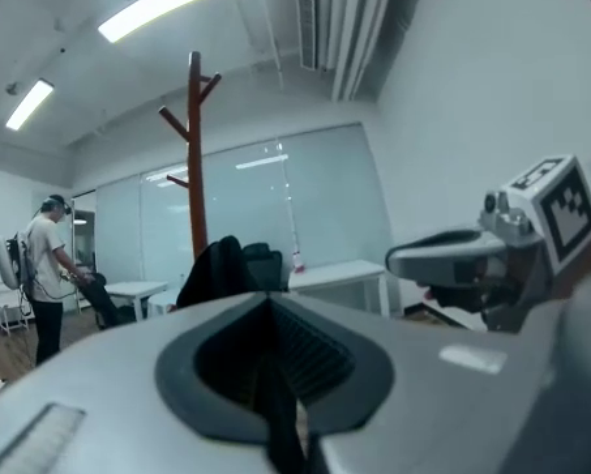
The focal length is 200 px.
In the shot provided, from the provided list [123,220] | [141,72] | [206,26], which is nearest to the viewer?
[206,26]

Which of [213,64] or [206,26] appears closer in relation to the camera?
[206,26]

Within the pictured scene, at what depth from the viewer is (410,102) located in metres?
1.579

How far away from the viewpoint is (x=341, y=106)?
2276 mm

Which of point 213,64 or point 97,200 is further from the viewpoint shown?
point 97,200

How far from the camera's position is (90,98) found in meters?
1.414

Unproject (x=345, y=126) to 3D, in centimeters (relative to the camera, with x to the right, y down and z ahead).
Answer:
(68.2, -140.3, 229.2)

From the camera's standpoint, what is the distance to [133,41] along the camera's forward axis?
0.990m

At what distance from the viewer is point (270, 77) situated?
7.402 feet

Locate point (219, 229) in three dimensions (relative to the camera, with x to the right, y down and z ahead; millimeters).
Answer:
(-922, -80, 2302)

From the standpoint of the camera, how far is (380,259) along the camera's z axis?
2.340m

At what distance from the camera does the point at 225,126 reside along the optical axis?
89.68 inches

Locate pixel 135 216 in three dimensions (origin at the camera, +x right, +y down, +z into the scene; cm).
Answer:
(-233.3, -22.8, 231.3)

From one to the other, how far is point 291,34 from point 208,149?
1841mm

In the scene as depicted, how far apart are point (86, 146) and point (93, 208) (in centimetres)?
130.0

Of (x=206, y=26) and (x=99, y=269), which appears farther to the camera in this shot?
(x=99, y=269)

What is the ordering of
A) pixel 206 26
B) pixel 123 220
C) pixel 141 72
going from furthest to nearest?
pixel 123 220
pixel 141 72
pixel 206 26

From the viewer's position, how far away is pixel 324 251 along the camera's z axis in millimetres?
2322

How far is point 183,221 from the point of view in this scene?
2.315 meters

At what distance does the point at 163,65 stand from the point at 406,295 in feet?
13.324

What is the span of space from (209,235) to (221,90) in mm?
2142

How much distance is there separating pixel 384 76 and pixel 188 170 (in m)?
2.650

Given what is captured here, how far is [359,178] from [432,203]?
902mm
